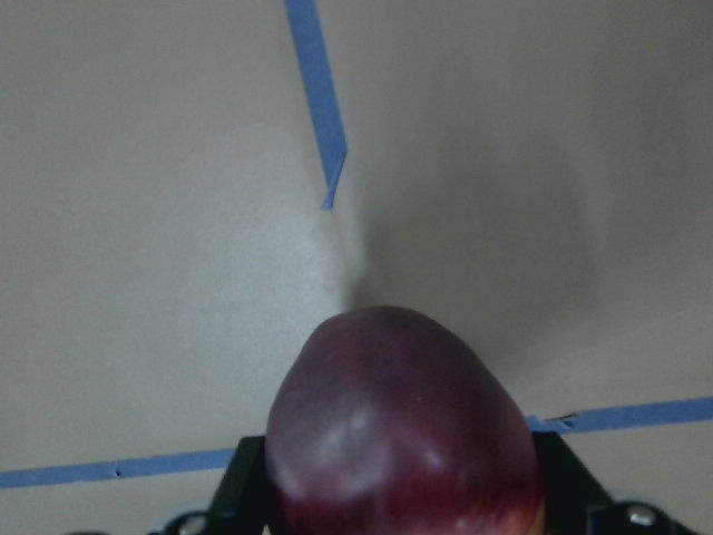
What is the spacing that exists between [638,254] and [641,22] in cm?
7.2

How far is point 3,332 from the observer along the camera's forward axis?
22.7 centimetres

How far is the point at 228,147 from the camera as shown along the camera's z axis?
0.602ft

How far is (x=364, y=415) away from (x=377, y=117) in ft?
0.313

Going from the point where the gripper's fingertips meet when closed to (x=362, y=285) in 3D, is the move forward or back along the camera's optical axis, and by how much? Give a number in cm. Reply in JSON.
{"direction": "forward", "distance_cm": 3.2}

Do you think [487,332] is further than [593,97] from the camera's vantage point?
Yes

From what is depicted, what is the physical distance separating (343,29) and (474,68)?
0.141 feet

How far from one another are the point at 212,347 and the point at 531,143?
14.4cm

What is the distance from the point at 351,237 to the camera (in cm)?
18.7

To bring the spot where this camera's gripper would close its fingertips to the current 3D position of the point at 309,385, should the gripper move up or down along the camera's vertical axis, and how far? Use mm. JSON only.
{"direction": "up", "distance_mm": 23}

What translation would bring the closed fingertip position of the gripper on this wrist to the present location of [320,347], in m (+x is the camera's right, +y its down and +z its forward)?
(-0.024, -0.032, 0.008)

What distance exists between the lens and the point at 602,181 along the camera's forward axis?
0.548 ft

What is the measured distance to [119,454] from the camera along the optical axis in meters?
0.239

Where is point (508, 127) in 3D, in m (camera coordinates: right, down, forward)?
(0.048, -0.045, 0.167)

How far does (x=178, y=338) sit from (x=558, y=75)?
0.558ft

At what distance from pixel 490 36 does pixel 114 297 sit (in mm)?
171

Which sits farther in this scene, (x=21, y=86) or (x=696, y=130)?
(x=21, y=86)

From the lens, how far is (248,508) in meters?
0.125

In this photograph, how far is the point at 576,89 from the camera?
16.0cm

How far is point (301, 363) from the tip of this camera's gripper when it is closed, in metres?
0.041

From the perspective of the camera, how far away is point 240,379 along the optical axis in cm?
21.5

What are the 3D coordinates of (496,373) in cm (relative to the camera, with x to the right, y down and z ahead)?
(5.2, 4.0, 19.5)

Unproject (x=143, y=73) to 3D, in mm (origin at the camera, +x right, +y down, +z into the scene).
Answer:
(-75, -68, 180)

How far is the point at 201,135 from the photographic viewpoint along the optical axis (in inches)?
7.23

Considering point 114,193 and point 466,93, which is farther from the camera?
point 114,193
